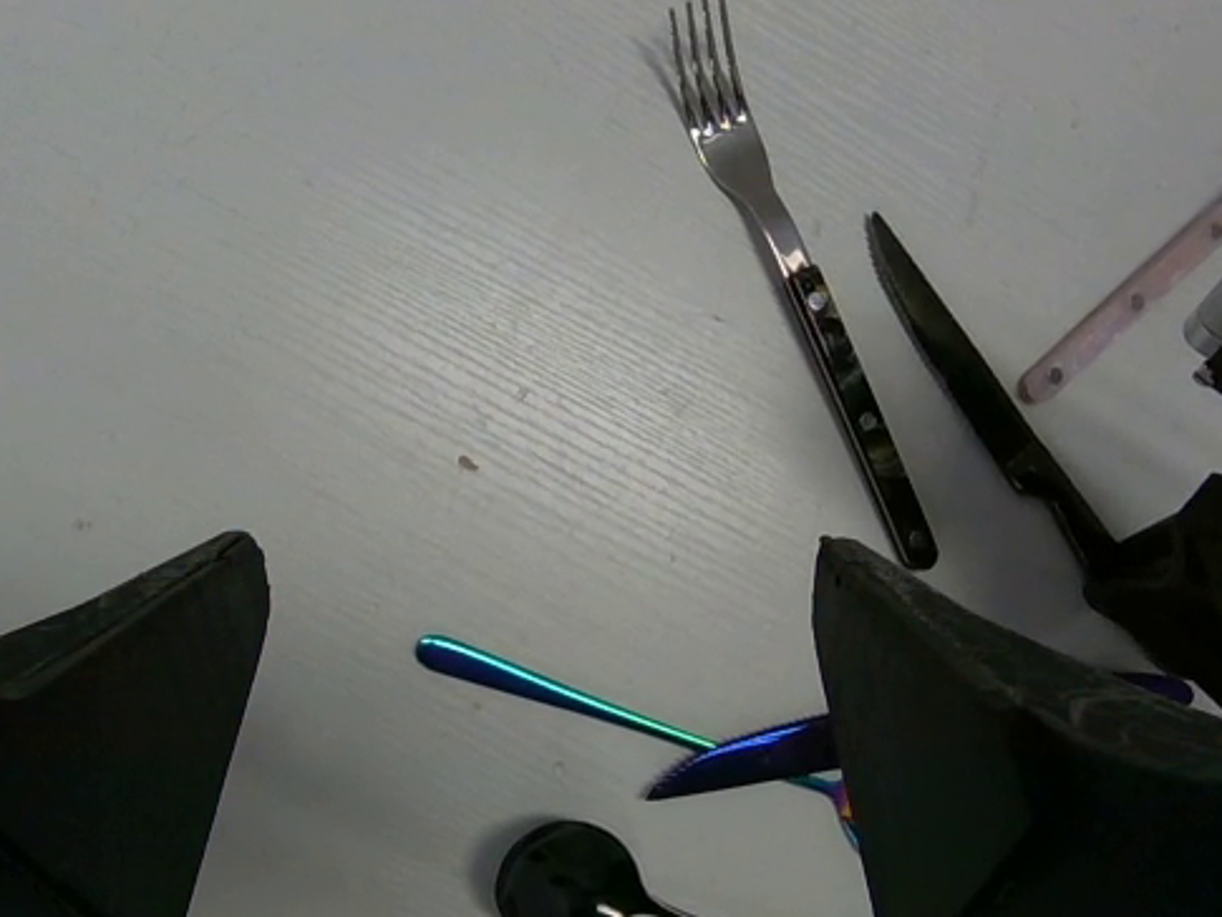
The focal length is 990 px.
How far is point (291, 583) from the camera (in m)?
0.315
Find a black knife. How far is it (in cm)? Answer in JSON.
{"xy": [1034, 474], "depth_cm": 36.5}
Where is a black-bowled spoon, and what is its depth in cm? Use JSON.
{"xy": [570, 885], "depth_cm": 31.2}
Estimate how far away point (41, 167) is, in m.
0.308
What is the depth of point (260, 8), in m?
0.325
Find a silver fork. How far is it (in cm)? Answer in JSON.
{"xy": [716, 112], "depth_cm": 35.2}
